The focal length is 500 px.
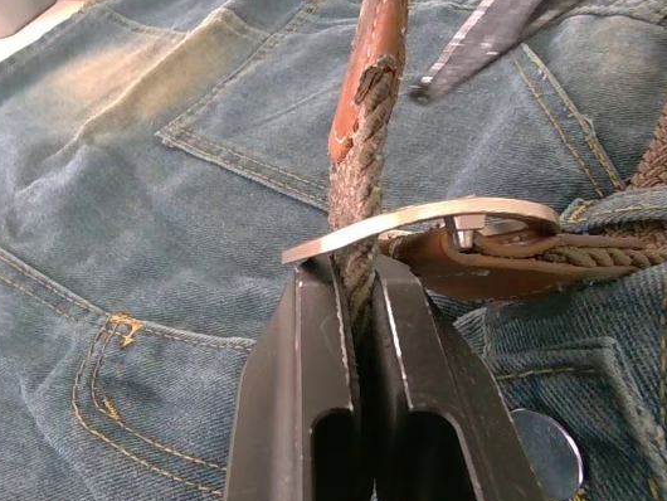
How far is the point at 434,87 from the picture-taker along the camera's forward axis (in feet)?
0.313

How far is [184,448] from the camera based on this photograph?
0.137 metres

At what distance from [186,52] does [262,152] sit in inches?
4.60

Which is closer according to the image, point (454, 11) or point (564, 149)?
point (564, 149)

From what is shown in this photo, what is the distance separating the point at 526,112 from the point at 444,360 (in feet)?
0.478

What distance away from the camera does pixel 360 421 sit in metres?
0.062

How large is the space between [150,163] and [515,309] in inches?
6.95

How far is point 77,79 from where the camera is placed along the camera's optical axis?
30.9 centimetres

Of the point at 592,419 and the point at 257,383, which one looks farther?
the point at 592,419

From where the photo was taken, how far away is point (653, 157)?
0.153 meters

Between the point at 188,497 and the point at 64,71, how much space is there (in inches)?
12.00

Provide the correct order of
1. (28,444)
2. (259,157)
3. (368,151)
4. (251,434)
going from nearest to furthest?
(251,434) < (368,151) < (28,444) < (259,157)

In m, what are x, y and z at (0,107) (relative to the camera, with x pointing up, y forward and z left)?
(0.094, 0.312, 0.219)

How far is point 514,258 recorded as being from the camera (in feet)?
0.287

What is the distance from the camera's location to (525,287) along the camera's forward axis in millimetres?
95

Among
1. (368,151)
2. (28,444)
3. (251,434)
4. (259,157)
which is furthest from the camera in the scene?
(259,157)

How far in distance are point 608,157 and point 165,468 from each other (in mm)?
164

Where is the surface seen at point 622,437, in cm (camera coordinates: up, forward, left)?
(-3.3, 9.2, -5.1)

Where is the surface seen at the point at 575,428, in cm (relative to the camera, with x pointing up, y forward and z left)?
(-3.4, 9.8, -4.6)

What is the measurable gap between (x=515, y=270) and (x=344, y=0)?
24.9 centimetres

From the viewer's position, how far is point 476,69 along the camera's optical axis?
0.090 metres

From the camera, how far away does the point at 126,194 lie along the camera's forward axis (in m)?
0.210

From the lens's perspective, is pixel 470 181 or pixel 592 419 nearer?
pixel 592 419
